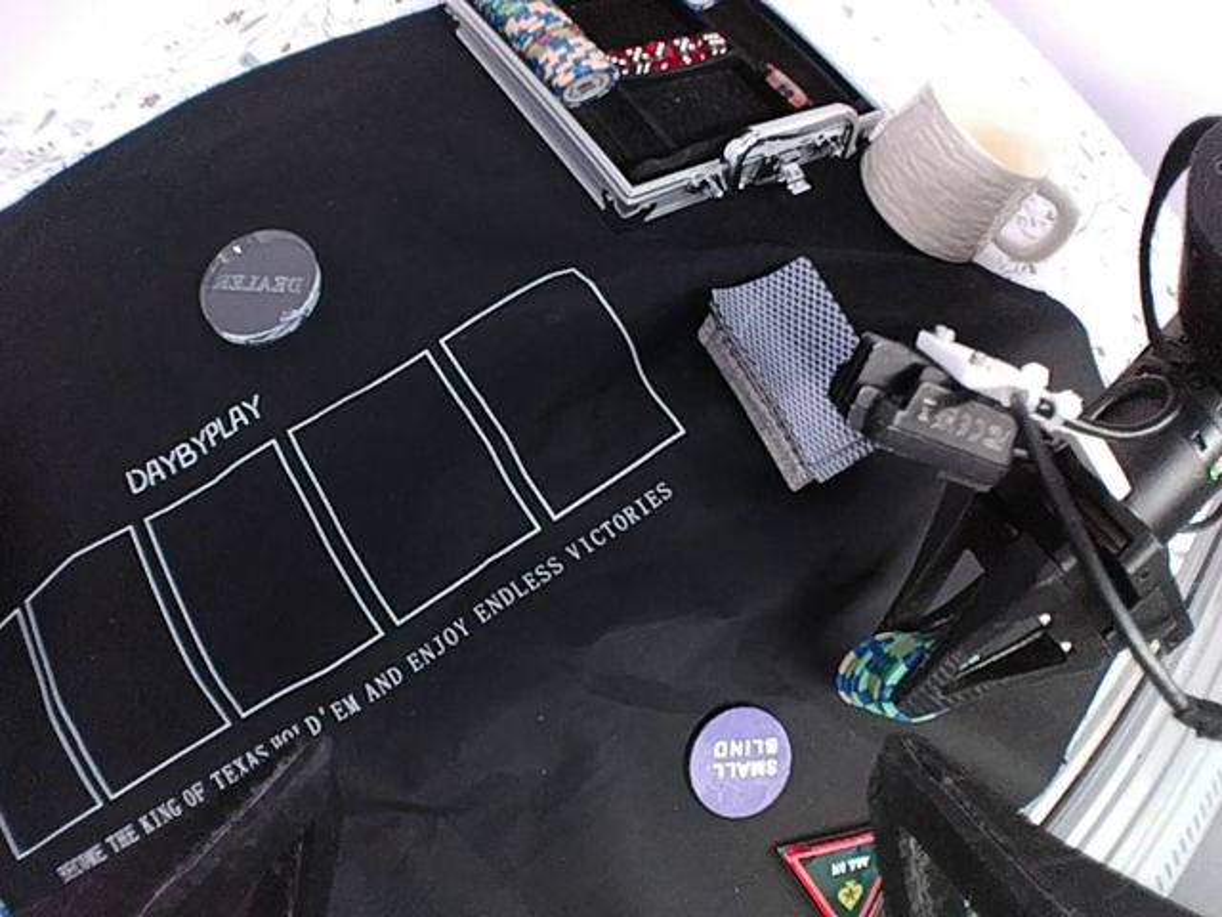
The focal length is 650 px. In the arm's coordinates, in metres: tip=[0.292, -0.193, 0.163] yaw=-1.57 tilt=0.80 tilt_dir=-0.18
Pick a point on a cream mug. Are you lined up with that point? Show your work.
Cream mug: pixel (951, 167)
Going straight down, the gripper lands at: (535, 715)
Error right in the image ≈ 0.207 m
Error up in the image ≈ 0.261 m
Image right, in the arm's axes = (cos(yaw), sin(yaw)) = (cos(-1.57), sin(-1.57)) = (0.001, -1.000)
Image up, in the arm's axes = (-sin(yaw), cos(yaw)) = (1.000, 0.001)
Move = error right × image right + error up × image up = 0.207 × (0.001, -1.000) + 0.261 × (1.000, 0.001) = (0.261, -0.207) m
Target = tip + move = (0.292, -0.193) + (0.261, -0.207) = (0.553, -0.400) m
Distance to move = √(0.261² + (-0.207)²) = 0.333 m
Lined up (within 0.02 m)? 0.333 ≥ 0.02, so no
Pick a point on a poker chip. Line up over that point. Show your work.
Poker chip: pixel (260, 287)
Going straight down, the gripper lands at: (535, 715)
Error right in the image ≈ -0.136 m
Error up in the image ≈ 0.179 m
Image right, in the arm's axes = (cos(yaw), sin(yaw)) = (cos(-1.57), sin(-1.57)) = (0.001, -1.000)
Image up, in the arm's axes = (-sin(yaw), cos(yaw)) = (1.000, 0.001)
Move = error right × image right + error up × image up = -0.136 × (0.001, -1.000) + 0.179 × (1.000, 0.001) = (0.179, 0.136) m
Target = tip + move = (0.292, -0.193) + (0.179, 0.136) = (0.471, -0.057) m
Distance to move = √(0.179² + 0.136²) = 0.225 m
Already lined up (within 0.02 m)? 0.225 ≥ 0.02, so no
